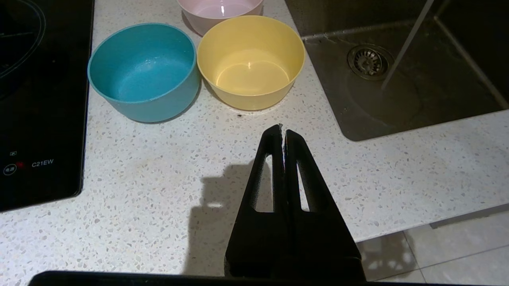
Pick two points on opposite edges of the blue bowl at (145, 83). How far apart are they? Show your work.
Physical size ~ 11.7 cm
Endpoints: (135, 25), (152, 123)
Size in pixels = sqrt((152 - 135)**2 + (123 - 25)**2) = 99 px
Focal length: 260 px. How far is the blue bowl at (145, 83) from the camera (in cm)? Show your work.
Depth = focal length * physical size / size in pixels = 260 * 11.7 / 99 = 30.7 cm
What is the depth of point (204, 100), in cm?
31.9
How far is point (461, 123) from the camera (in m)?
0.308
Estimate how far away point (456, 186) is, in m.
0.272
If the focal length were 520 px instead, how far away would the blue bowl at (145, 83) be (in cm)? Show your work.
Depth = focal length * physical size / size in pixels = 520 * 11.7 / 99 = 61.5 cm
